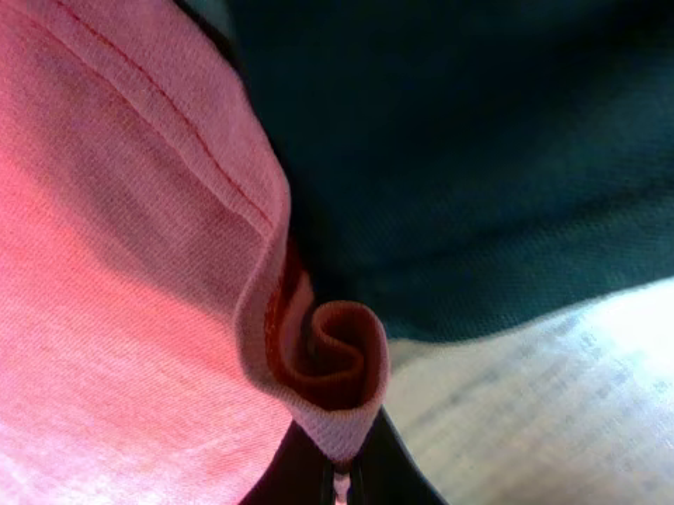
(1) What is the depth value of the black garment at [524, 156]?
Solution: approx. 6.2 centimeters
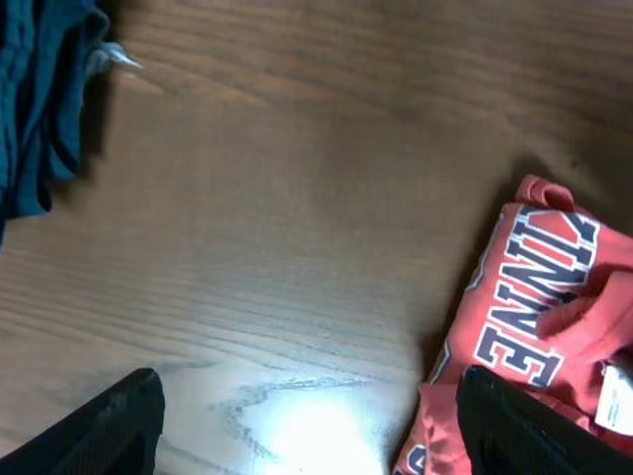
(2) What is the depth value of pixel [463, 133]?
Solution: approx. 29.3 centimeters
